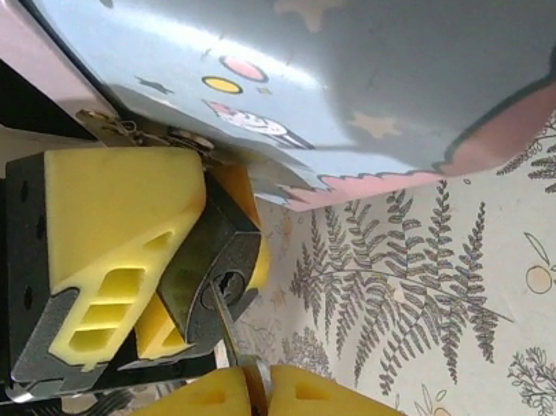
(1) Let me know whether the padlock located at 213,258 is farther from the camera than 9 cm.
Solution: Yes
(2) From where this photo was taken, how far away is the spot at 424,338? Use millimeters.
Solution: About 201 mm
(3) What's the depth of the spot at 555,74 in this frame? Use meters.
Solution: About 0.060 m
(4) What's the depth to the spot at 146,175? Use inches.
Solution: About 4.6 in
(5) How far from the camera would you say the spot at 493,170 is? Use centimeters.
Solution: About 17.2 cm
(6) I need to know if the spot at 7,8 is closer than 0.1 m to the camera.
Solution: Yes
